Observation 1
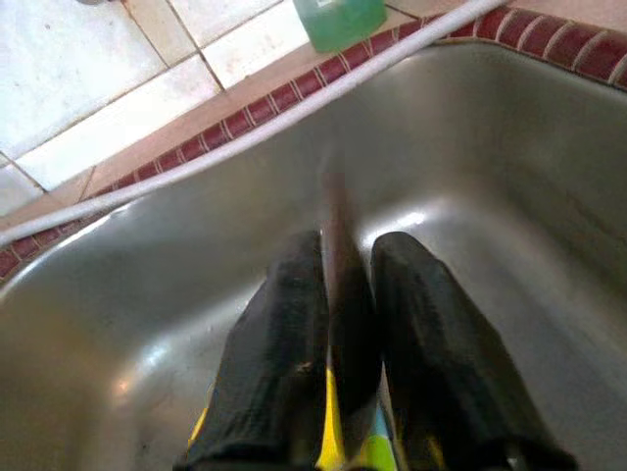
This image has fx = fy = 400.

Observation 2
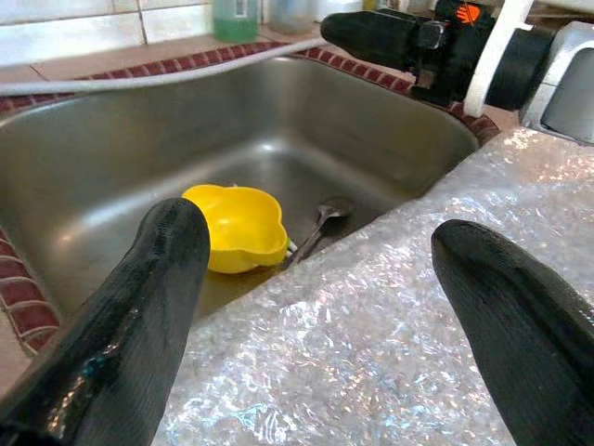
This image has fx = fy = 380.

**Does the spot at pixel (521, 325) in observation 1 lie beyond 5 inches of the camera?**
yes

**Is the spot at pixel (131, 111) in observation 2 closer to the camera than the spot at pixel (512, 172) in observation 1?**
no

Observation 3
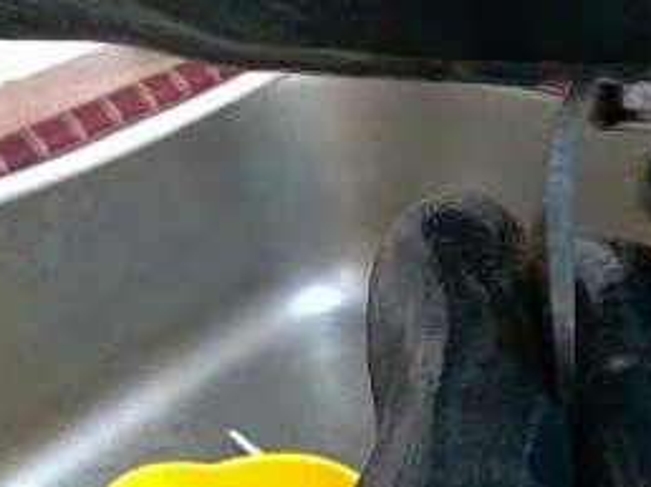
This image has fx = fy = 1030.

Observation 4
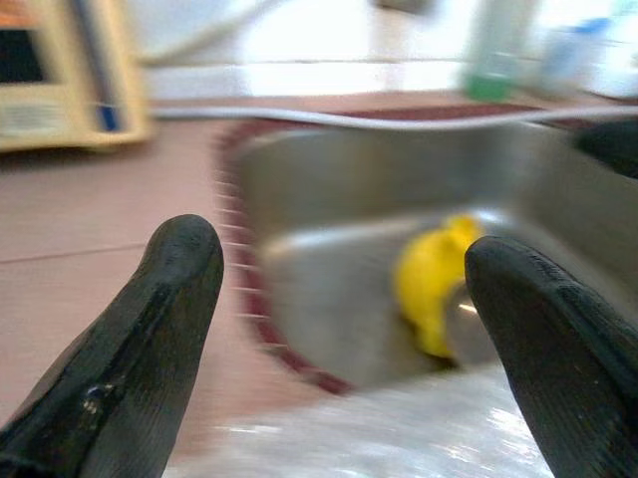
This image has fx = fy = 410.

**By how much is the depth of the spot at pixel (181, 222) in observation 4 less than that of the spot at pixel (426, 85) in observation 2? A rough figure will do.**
6 inches

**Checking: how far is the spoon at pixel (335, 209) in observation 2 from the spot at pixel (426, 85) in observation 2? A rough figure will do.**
10 inches

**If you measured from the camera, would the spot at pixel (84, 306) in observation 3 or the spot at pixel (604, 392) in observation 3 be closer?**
the spot at pixel (604, 392) in observation 3

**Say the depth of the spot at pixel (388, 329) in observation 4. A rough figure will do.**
16 inches

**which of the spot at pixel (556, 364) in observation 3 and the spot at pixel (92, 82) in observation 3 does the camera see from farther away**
the spot at pixel (92, 82) in observation 3

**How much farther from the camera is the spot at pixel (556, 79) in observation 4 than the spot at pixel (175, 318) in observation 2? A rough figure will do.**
17 inches

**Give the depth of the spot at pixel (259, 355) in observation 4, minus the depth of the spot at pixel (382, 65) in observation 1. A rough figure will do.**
-3 inches

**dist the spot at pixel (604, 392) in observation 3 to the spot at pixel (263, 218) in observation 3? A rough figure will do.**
19 inches

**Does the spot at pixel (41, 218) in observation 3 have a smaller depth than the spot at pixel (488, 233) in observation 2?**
no

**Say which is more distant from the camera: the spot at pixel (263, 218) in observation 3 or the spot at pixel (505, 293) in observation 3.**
the spot at pixel (263, 218) in observation 3

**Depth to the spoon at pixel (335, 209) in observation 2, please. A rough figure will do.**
19 inches

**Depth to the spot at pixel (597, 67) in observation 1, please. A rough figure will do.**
7 inches

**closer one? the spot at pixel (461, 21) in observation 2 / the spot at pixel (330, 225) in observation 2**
the spot at pixel (461, 21) in observation 2

